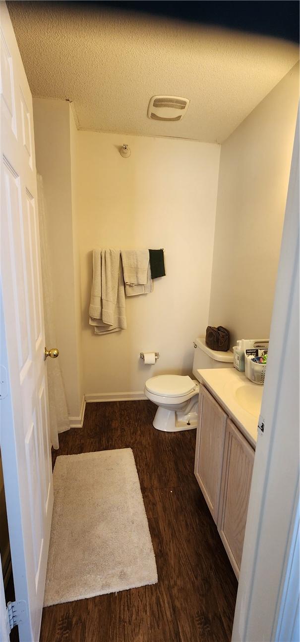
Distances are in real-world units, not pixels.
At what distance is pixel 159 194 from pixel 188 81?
36.4 inches

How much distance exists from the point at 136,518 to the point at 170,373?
1.46 metres

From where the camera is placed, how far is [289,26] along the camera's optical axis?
119cm

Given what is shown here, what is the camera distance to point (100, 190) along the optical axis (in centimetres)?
237

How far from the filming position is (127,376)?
2779mm

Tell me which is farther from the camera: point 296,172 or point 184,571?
point 184,571

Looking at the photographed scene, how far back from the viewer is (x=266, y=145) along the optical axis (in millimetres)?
1710

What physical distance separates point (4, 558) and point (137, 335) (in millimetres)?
1824

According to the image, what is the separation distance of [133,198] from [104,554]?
2439 mm

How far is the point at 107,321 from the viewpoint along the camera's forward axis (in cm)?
245

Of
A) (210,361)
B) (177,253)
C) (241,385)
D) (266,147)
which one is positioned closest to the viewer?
(241,385)

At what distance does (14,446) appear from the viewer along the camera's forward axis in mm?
785

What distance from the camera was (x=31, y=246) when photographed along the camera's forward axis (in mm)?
1103

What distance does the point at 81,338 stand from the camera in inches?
101

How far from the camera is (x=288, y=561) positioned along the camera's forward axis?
2.16 ft

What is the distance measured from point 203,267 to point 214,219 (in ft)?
1.43

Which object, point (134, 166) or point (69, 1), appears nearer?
point (69, 1)

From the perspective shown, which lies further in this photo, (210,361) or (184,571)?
(210,361)

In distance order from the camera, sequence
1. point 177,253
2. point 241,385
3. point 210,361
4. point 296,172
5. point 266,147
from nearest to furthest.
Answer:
point 296,172 → point 241,385 → point 266,147 → point 210,361 → point 177,253

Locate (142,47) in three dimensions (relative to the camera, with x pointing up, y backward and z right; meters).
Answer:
(1.31, -1.34, -0.04)

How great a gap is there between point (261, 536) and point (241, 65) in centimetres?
203

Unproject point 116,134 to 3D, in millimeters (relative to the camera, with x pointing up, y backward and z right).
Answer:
(1518, -2285, -274)

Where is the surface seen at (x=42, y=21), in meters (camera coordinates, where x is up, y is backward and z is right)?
(1.31, -1.23, -0.47)
